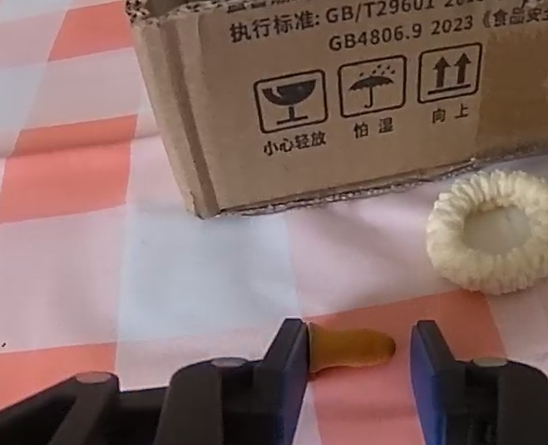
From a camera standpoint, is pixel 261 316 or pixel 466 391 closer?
pixel 466 391

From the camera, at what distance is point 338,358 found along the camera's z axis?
168mm

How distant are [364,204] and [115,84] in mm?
137

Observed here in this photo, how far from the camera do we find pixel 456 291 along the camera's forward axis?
0.180 metres

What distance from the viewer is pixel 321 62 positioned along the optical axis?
168mm

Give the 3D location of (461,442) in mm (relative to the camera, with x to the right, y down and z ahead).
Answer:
(32, 39, 101)

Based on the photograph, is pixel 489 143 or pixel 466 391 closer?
pixel 466 391

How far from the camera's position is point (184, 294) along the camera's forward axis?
0.630ft

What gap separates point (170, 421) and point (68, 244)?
0.137m

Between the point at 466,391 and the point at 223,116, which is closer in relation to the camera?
the point at 466,391

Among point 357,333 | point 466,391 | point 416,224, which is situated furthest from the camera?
point 416,224

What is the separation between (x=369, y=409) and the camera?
0.159 meters

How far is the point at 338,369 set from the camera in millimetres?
168

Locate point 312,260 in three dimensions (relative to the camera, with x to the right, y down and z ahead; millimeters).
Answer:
(12, 12, 196)

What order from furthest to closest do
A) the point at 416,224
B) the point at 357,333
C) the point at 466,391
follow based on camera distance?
the point at 416,224
the point at 357,333
the point at 466,391

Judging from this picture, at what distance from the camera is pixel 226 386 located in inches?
4.30

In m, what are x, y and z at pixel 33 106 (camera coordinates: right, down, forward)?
(-0.113, -0.052, 0.271)

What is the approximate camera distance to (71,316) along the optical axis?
19.1cm

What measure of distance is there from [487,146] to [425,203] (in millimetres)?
30

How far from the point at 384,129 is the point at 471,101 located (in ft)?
0.097

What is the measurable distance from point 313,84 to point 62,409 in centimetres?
11.5

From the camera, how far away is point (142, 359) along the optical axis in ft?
0.583
